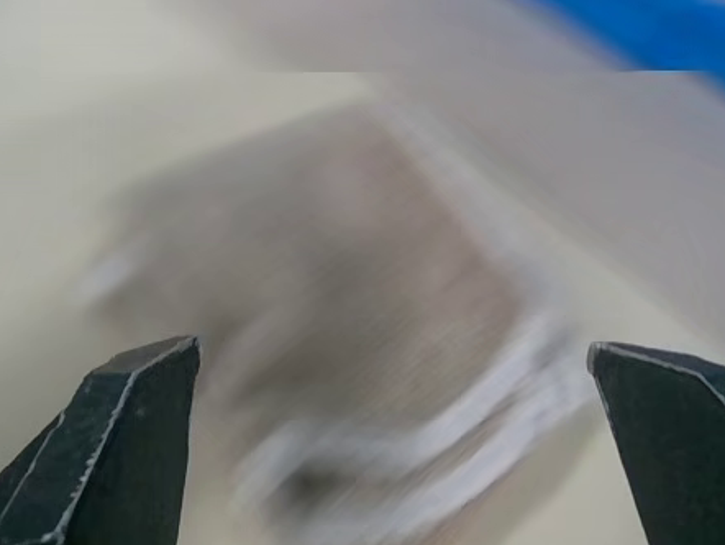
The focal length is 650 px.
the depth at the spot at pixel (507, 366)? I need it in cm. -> 24.4 cm.
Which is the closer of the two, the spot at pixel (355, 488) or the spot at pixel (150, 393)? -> The spot at pixel (150, 393).
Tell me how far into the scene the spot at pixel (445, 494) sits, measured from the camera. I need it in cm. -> 20.8 cm.
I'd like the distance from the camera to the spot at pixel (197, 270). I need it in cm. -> 24.3 cm.
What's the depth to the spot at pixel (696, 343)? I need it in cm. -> 27.6 cm.
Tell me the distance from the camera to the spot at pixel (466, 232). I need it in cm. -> 28.4 cm.
